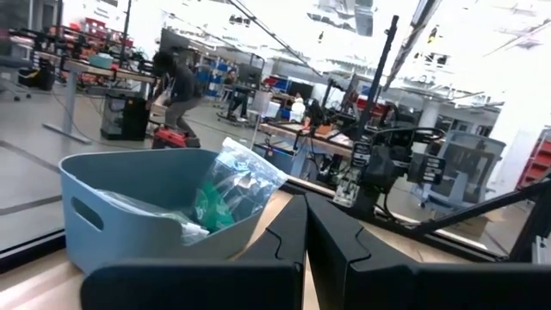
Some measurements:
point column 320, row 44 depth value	5.1 metres
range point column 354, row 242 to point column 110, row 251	0.3 metres
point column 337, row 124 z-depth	2.7 metres
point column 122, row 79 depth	3.4 metres
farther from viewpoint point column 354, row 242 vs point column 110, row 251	Point column 110, row 251
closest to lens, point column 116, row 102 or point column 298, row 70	Point column 116, row 102
